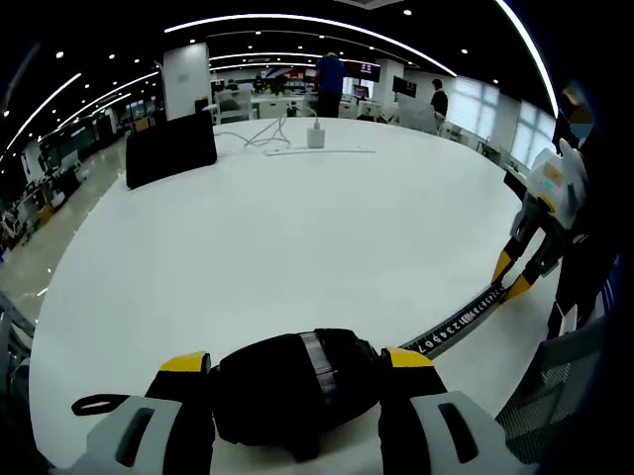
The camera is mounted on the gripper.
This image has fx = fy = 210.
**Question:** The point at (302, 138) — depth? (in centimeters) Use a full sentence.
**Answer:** The estimated depth of the point at (302, 138) from the camera is 58.3 centimeters.

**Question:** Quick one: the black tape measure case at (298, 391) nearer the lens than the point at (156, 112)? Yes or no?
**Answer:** Yes

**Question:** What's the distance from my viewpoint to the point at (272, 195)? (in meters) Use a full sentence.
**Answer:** In this image, the depth of the point at (272, 195) is roughly 0.311 meters.

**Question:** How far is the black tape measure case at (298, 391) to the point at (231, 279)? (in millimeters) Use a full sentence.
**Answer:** The Euclidean distance from the black tape measure case at (298, 391) to the point at (231, 279) measures 152 millimeters.

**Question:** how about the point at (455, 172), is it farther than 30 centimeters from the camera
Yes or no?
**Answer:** Yes

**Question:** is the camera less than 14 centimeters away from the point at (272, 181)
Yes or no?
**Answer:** No

